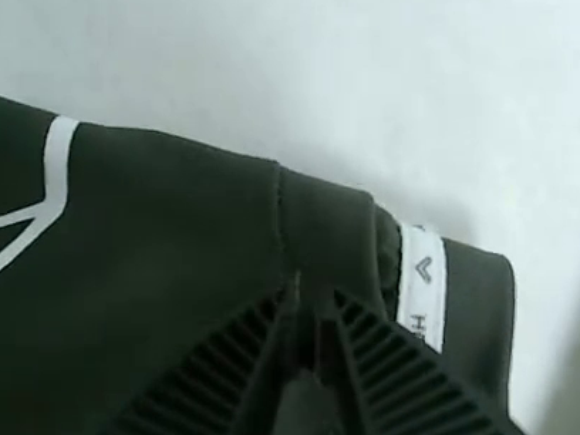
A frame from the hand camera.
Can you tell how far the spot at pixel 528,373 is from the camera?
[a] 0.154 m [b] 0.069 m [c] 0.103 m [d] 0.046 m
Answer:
a
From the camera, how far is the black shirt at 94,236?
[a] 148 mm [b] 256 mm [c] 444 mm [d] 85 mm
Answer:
a
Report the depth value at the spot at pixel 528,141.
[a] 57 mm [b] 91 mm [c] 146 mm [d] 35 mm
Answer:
c
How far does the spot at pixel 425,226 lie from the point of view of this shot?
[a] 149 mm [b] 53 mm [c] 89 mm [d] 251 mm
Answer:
a
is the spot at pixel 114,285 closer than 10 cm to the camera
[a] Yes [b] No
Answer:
b
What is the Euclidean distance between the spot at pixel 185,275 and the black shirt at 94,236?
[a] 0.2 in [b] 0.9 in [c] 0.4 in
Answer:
b
